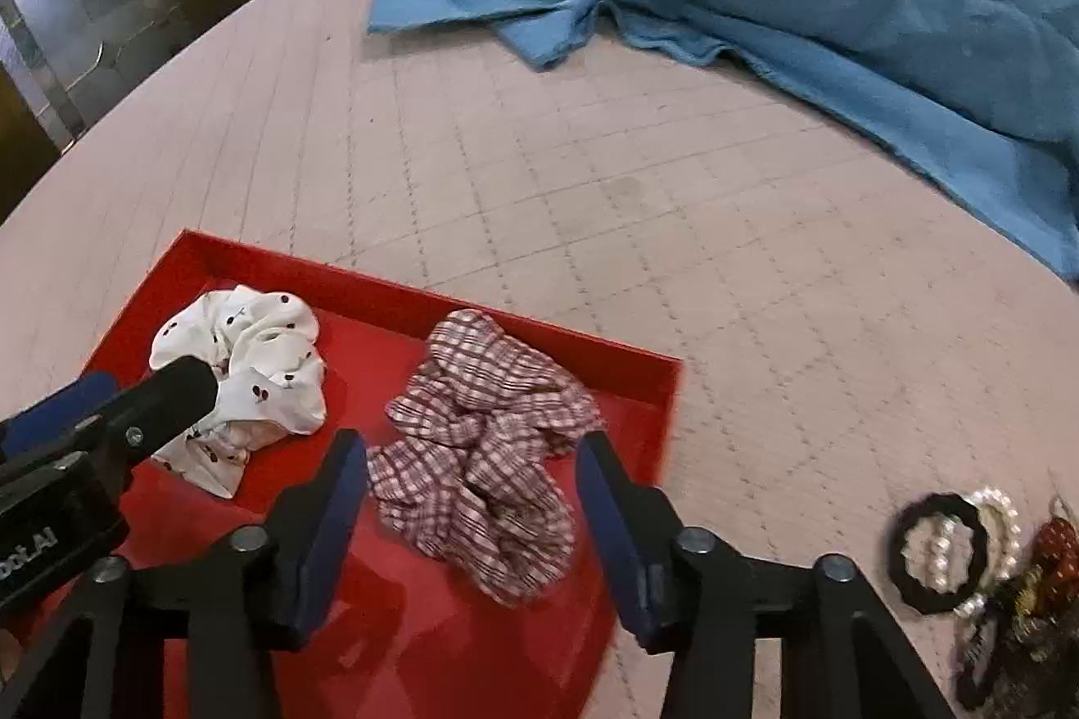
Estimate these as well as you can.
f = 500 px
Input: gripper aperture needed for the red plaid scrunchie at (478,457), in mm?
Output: 65
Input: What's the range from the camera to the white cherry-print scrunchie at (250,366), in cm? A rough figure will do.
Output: 17
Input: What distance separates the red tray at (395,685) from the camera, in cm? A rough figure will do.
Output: 13
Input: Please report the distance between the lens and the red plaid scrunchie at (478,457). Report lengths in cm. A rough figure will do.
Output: 15
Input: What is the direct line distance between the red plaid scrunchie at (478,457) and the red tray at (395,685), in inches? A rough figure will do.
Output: 3
